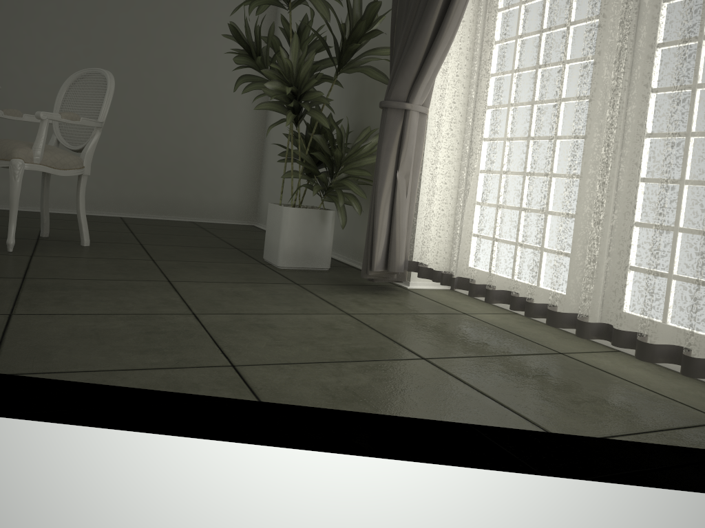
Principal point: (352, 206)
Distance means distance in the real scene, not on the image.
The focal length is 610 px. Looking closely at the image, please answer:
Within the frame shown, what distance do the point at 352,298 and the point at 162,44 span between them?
12.1 ft

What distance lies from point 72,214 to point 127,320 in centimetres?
362

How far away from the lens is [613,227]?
2.01m

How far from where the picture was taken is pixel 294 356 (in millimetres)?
1824

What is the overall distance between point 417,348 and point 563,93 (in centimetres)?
107

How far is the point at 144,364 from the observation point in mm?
1620

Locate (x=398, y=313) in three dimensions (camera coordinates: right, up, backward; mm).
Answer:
(195, -454, -2588)

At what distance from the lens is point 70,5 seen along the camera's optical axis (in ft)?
16.9

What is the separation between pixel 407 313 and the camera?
8.51 feet

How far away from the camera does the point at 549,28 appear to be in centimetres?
232

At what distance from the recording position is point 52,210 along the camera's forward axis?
17.1ft

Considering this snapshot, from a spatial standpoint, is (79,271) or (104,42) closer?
(79,271)

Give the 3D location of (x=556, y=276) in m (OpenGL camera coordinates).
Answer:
(0.73, -0.25, -2.16)

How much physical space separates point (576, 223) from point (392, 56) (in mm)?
1503

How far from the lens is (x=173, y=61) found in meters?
5.53

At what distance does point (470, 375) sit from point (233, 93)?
178 inches

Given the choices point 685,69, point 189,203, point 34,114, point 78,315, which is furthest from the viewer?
point 189,203

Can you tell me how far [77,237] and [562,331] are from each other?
295 cm

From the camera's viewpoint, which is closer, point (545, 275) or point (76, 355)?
point (76, 355)

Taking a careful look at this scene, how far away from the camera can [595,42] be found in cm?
210

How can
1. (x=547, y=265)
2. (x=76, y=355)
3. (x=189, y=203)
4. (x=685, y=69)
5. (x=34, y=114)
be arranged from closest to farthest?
1. (x=76, y=355)
2. (x=685, y=69)
3. (x=547, y=265)
4. (x=34, y=114)
5. (x=189, y=203)

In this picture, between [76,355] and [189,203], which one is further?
[189,203]

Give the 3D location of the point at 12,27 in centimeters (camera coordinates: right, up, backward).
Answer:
(-278, 147, -498)
